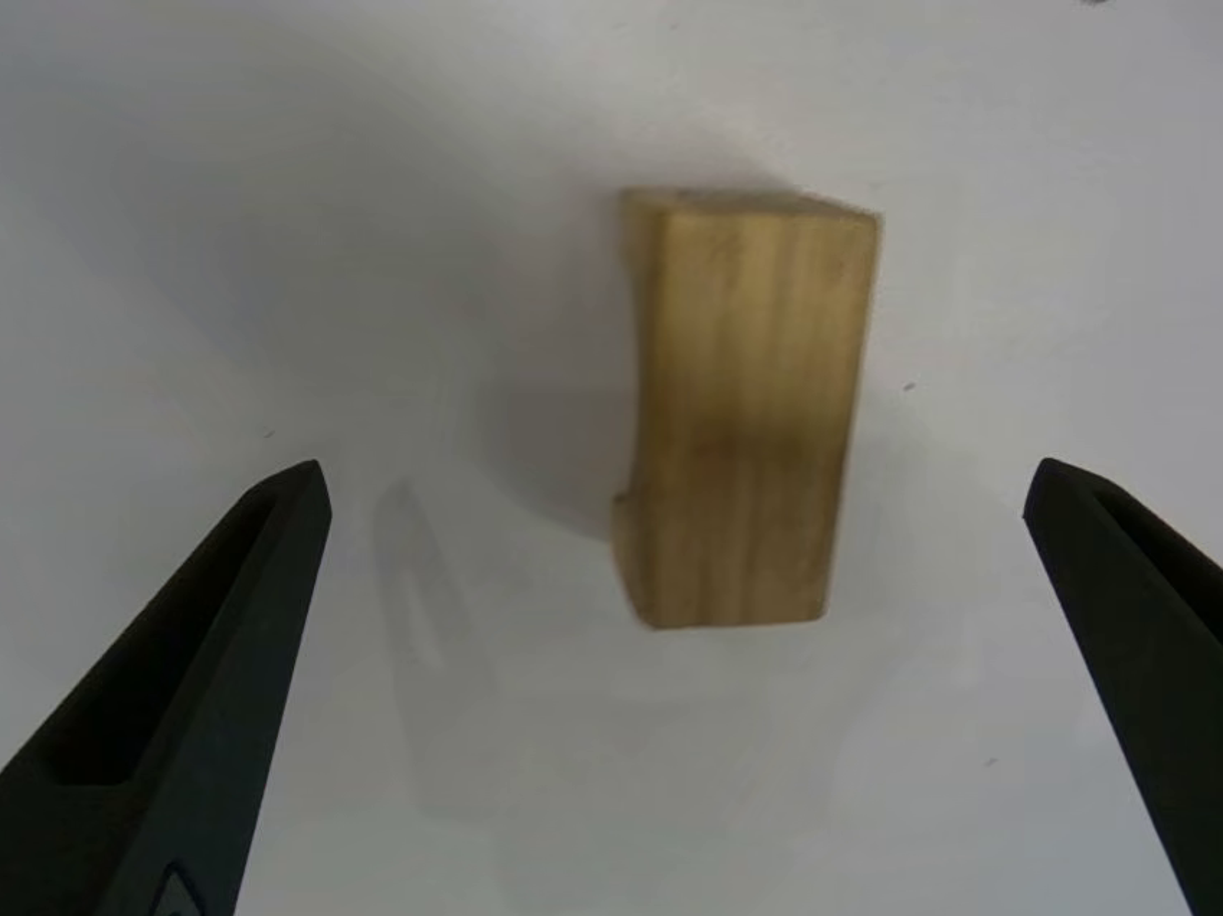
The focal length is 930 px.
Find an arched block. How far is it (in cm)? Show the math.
Location: (748, 409)
Edges: (637, 408), (854, 414)
Size in the image = sqrt((854 - 637)**2 + (414 - 408)**2) = 217 px
Actual size ~ 3.0 cm
Depth = focal length * actual size / size in the image = 930 * 3.0 / 217 = 12.9 cm
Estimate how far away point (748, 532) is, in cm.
13.5
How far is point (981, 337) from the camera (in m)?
0.163
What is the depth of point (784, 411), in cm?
12.8
